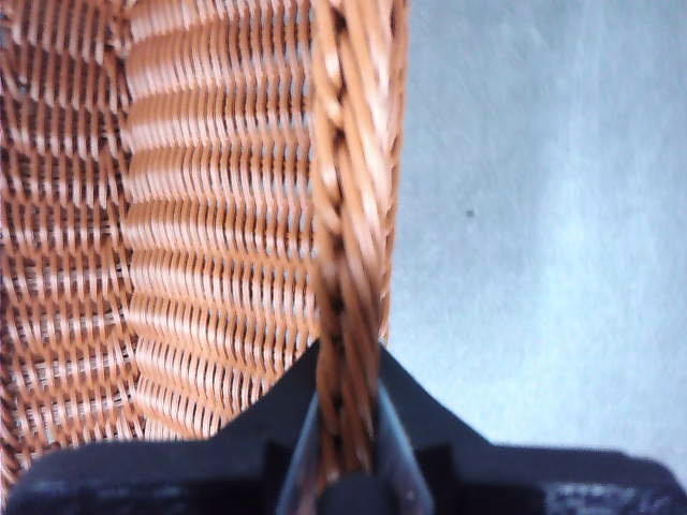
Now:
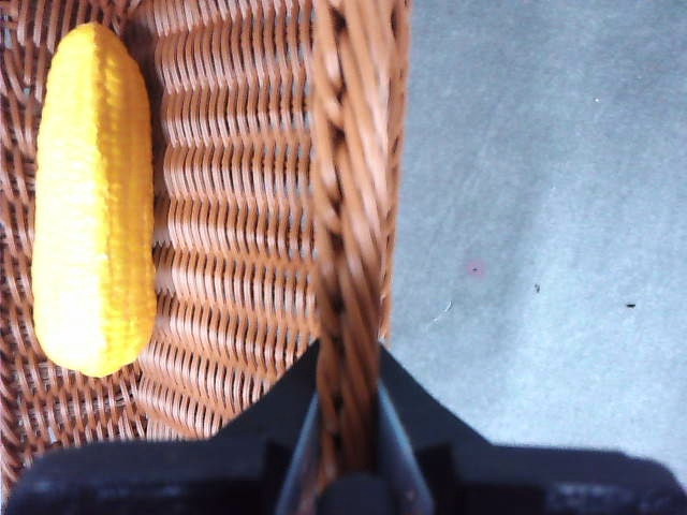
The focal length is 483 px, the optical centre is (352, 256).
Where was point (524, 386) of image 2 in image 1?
[404, 302]
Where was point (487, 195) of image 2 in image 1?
hidden
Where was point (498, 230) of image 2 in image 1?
hidden
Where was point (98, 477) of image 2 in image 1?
on the gripper
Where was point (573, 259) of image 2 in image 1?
[416, 187]
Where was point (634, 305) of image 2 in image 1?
[475, 211]
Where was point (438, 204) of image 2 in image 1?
hidden
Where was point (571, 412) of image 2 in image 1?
[448, 315]
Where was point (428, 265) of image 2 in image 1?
hidden
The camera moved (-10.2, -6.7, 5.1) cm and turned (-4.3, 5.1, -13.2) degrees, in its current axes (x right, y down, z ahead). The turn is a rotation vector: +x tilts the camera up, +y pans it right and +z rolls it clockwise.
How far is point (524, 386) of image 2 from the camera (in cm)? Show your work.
In image 1: (404, 302)
Lens distortion: small
Without the rotation = (404, 302) rotated by (4.3, -5.1, 13.2) degrees = (353, 271)
Shift in x = 353 − 524 = -171 px
Pixels from centre = 353 − 352 = 1 px
Depth = (focal length × move right − pixels from centre × move ahead) / shift = (483 × (-10.2) − 1 × 5.1) / (-171) = (-4926.6 − 5.1) / (-171) = -4931.7 / (-171) = 28.8 cm
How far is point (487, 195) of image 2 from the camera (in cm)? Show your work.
In image 1: hidden, so can't triangulate
Depth by eye ≈ 28.6 cm
